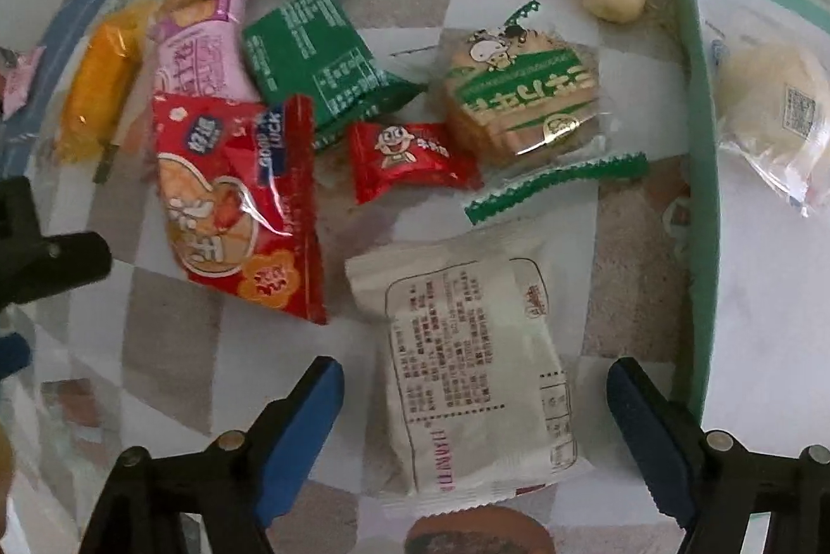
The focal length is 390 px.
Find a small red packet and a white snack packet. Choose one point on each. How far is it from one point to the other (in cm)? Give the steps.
Small red packet: pixel (232, 162), depth: about 9.5 cm
White snack packet: pixel (478, 397), depth: about 10.1 cm
Difference in the image plane: about 9.6 cm
Depth difference = 10.1 - 9.5 = 0.6 cm
Straight-line distance = sqrt(difference in the image plane^2 + depth difference^2) = sqrt(9.6^2 + 0.6^2) = 9.6 cm
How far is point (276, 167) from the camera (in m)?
0.096
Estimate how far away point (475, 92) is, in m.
0.113
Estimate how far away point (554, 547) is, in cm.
10.7
